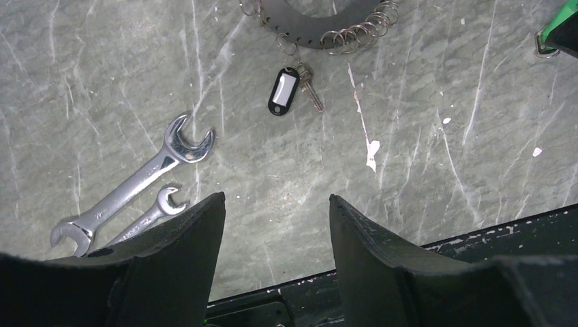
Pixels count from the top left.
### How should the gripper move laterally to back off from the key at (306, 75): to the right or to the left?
Left.

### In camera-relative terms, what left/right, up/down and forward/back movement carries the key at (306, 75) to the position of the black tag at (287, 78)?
Left 0.018 m, down 0.003 m, back 0.001 m.

